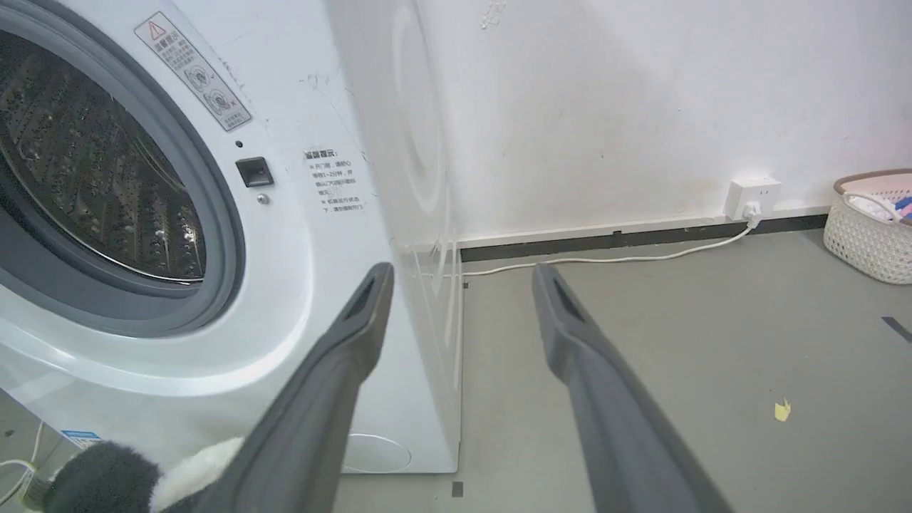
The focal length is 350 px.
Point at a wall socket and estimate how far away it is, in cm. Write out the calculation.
Pixel: (758, 189)
Edge pixels: (727, 198), (778, 198)
Apparent span = 778 - 727 = 51 px
Real span ≈ 11.1 cm
Depth = focal length * real span / apparent span = 350 * 11.1 / 51 = 76.2 cm
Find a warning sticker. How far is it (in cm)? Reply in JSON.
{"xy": [159, 34], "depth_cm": 21.4}
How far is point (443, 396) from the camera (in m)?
0.431
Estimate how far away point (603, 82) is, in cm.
68.0
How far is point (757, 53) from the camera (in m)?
0.635
